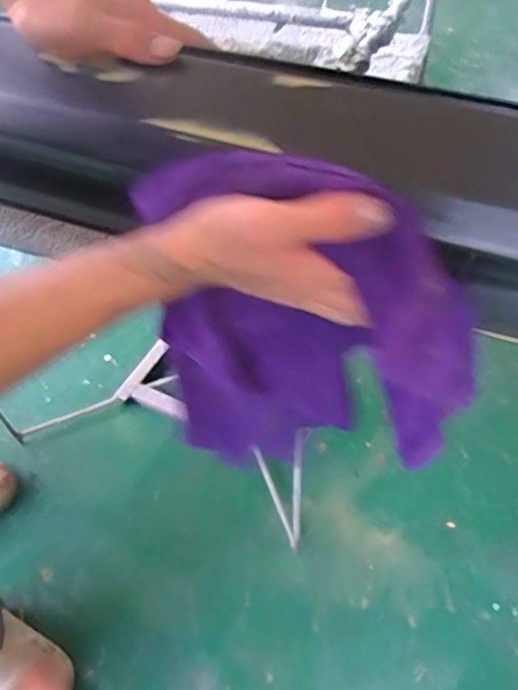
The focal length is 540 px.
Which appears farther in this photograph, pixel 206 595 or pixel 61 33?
pixel 206 595

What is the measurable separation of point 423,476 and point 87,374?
2.287 feet

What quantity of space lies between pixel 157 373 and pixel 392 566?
582 millimetres

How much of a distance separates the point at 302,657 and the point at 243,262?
704mm

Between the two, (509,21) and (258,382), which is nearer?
(258,382)

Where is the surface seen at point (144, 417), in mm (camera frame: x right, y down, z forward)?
(-225, 141, 1059)

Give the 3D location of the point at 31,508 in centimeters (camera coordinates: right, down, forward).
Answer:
(-41.9, 30.1, 99.7)

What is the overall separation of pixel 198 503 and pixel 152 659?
246 millimetres

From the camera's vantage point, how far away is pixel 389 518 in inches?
35.77

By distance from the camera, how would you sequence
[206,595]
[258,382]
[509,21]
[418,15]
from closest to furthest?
[258,382] < [418,15] < [206,595] < [509,21]

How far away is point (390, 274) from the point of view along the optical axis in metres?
0.302

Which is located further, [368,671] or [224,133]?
[368,671]

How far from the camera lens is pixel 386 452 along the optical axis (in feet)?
3.180

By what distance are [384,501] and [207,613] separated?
1.123 ft

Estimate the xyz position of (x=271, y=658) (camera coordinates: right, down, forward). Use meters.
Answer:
(0.018, 0.462, 0.797)

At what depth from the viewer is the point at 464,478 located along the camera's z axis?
93.5 centimetres

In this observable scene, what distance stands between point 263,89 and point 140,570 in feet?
2.648

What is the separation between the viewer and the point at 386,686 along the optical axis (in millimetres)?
766

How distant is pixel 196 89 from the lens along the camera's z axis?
1.134ft

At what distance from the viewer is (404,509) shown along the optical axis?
913 mm

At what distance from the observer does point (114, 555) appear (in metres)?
0.925

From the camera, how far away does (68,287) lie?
0.302 m

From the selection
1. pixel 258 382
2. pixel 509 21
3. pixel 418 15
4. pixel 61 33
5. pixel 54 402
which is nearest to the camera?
pixel 61 33
